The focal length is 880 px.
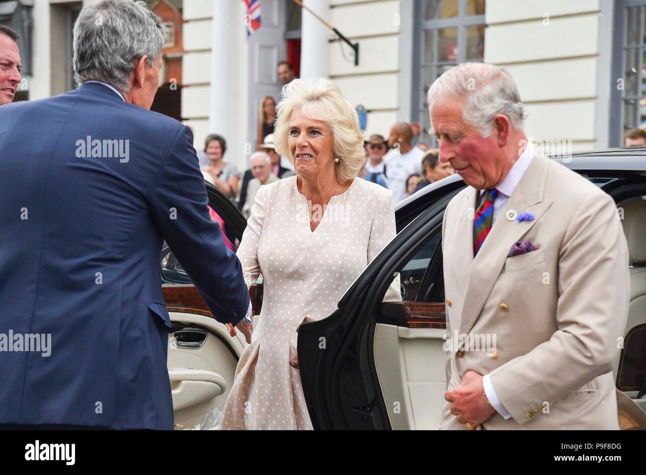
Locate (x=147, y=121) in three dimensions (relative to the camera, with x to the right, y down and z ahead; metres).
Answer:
(-0.47, -0.31, 2.38)

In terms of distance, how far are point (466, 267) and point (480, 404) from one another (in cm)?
36

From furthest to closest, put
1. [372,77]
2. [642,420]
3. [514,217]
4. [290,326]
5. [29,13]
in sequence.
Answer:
[29,13] > [372,77] > [290,326] > [642,420] > [514,217]

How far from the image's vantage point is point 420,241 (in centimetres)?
308

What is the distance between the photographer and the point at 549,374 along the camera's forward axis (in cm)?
215

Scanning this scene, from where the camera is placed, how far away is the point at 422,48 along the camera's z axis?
11.6 meters

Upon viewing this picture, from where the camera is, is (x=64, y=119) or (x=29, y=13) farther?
(x=29, y=13)

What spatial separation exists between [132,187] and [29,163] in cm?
27

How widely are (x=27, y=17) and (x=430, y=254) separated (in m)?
14.3

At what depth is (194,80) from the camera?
1384 centimetres

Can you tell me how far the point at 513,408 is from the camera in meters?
2.21

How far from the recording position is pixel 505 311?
2252 mm

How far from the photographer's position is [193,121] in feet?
45.5

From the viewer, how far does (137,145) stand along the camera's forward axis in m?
2.35

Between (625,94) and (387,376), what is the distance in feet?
25.3

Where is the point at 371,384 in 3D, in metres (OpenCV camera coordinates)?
(0.17, 0.52, 3.08)

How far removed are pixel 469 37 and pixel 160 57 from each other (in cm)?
914

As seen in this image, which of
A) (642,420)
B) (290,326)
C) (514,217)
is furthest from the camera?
(290,326)

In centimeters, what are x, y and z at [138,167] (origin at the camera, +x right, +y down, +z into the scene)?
(-49, -19, 234)

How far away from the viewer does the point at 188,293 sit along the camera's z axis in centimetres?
451

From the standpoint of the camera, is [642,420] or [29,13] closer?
[642,420]

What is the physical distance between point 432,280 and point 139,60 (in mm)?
1933

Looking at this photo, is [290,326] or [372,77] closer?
[290,326]
